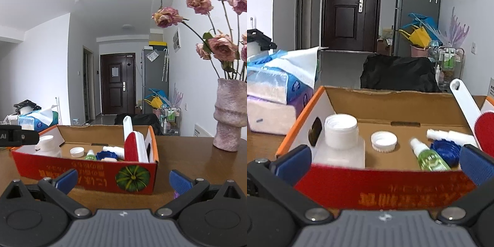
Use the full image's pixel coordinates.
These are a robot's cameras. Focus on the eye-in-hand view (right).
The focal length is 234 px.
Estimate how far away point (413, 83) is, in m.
1.49
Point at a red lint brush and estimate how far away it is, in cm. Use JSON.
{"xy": [493, 134], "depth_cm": 30.8}
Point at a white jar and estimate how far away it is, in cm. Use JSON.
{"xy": [341, 134], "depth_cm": 27.6}
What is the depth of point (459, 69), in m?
1.94
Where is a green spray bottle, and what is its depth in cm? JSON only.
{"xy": [429, 157], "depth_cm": 29.9}
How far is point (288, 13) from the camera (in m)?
2.76
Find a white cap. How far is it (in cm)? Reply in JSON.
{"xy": [383, 141], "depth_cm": 35.7}
